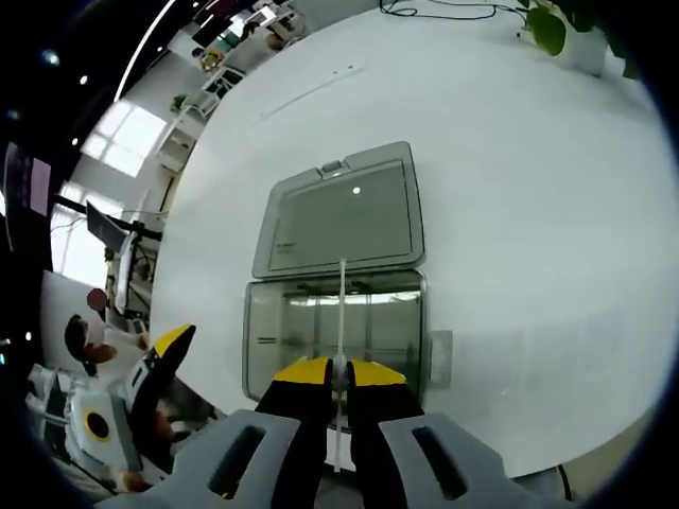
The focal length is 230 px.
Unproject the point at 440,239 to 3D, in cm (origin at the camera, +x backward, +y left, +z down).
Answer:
(-17.3, -8.4, -1.7)

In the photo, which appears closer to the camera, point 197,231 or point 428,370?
point 428,370

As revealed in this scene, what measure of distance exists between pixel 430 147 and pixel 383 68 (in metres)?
0.219

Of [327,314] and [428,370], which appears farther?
[327,314]

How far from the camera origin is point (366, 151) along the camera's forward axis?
0.196 m

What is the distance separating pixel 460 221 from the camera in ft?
0.548

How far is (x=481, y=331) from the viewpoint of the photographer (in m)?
0.139

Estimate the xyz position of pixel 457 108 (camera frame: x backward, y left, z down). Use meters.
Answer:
(-0.189, -0.135, -0.174)

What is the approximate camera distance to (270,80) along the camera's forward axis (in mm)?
513

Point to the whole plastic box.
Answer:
(420,317)

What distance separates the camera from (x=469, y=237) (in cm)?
16.1

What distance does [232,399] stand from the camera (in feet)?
0.814

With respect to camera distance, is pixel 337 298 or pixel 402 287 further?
pixel 337 298

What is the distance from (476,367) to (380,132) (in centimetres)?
26.0

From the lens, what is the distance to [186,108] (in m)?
2.199

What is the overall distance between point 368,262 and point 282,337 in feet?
0.430

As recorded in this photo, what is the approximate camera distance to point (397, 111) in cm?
22.9

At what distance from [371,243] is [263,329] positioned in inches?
5.42

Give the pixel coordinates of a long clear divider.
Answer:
(342, 302)
